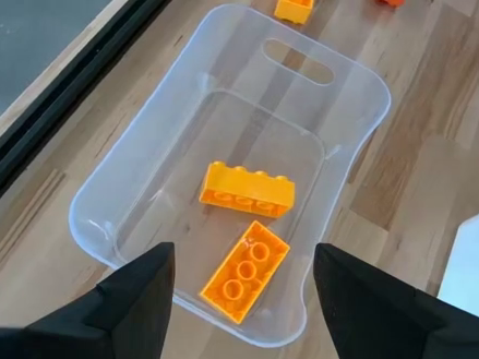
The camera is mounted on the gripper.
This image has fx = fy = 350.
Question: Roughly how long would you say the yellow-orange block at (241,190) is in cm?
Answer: 6.6

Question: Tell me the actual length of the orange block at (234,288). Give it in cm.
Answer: 6.4

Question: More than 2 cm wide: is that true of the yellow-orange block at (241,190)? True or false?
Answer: True

